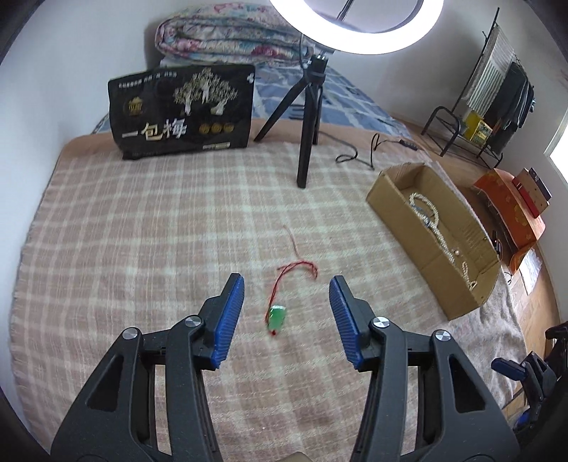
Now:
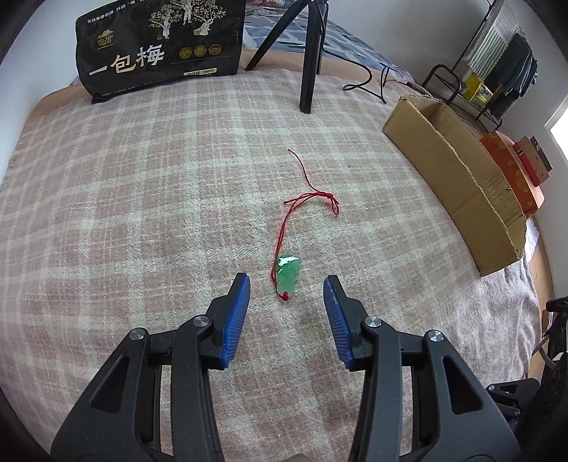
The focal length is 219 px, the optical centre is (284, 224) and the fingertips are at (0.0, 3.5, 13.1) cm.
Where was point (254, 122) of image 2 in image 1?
[259, 199]
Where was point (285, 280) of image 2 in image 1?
[274, 321]
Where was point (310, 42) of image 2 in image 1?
[306, 124]
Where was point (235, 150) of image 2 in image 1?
[244, 225]
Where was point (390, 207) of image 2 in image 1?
[361, 269]
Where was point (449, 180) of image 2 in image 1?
[418, 243]
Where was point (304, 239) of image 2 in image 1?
[290, 295]
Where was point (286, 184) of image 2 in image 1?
[279, 254]
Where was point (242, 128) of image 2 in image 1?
[249, 205]
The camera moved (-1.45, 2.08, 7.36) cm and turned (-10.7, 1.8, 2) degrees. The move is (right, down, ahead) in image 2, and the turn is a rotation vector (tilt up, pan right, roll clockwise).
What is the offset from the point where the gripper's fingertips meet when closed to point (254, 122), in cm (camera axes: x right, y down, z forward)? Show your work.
Match in image 1: (259, 199)
Lens distortion: too large to triangulate
Estimated depth ≈ 21.2 cm
Right of the camera ≈ -3.2 cm
Down from the camera ≈ -10.8 cm
Offset = (right, down, depth) − fingertips = (-3.2, -10.8, 21.2) − (0.0, 3.5, 13.1) = (-3.2, -14.3, 8.1) cm
Between the fingers? no
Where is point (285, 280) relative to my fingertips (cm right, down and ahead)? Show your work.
Match in image 1: (274, 321)
Lens distortion: small
Without the rotation = (274, 321) rotated by (10.7, -1.8, -2) degrees = (270, 276)
Disparity in x = 270 − 285 = -15 px
Pixels from centre = 270 − 284 = -14 px
Depth = (focal length × move right − pixels from centre × move ahead) / disparity = (219 × (-1.45) − (-14) × 7.36) / (-15) = (-317.55 − (-103.04)) / (-15) = -214.51 / (-15) = 14.3 cm
Right of the camera = (x − centre x) × depth / focal length = (285 − 284) × 14.3 / 219 = 0.1 cm
Down from the camera = (y − centre y) × depth / focal length = (280 − 224) × 14.3 / 219 = 3.7 cm
Offset = (right, down, depth) − fingertips = (0.1, 3.7, 14.3) − (0.0, 3.5, 13.1) = (0.1, 0.2, 1.2) cm
Between the fingers? maybe
